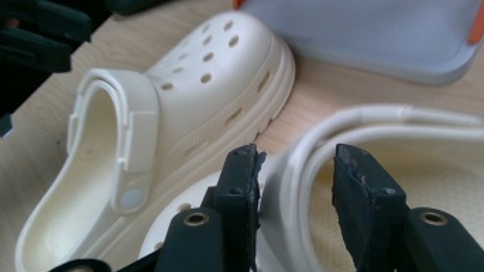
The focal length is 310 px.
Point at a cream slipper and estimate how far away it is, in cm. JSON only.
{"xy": [161, 120], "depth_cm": 19.4}
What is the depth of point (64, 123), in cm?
38.0
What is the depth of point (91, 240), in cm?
19.7
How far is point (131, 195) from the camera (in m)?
0.20
